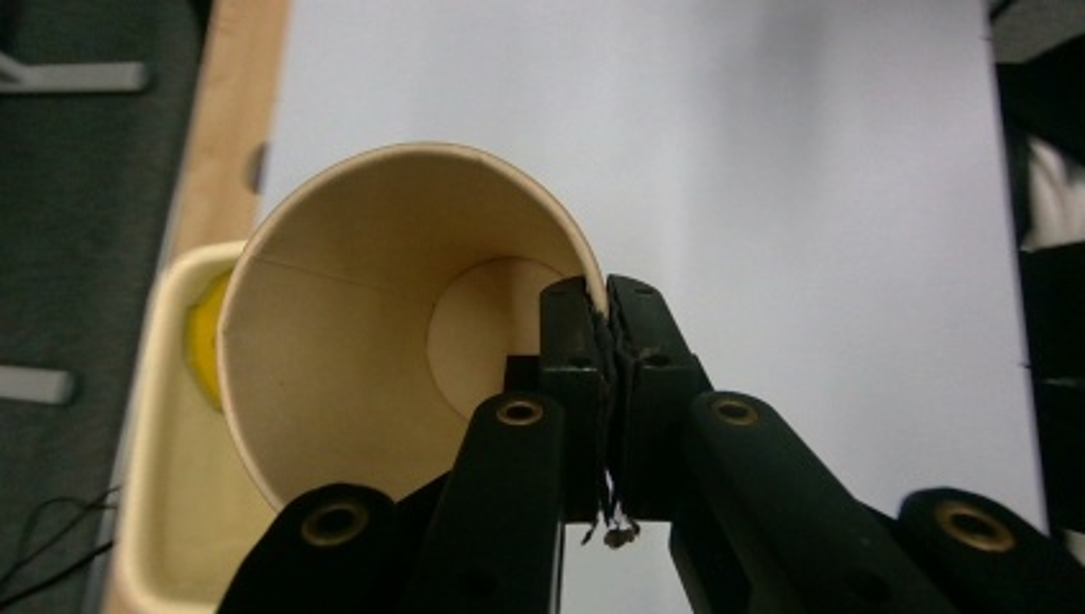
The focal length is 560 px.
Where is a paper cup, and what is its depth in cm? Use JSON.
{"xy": [400, 262], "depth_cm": 15.0}
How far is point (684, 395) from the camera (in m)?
0.08
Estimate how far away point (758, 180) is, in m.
0.35
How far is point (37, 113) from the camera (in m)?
1.48
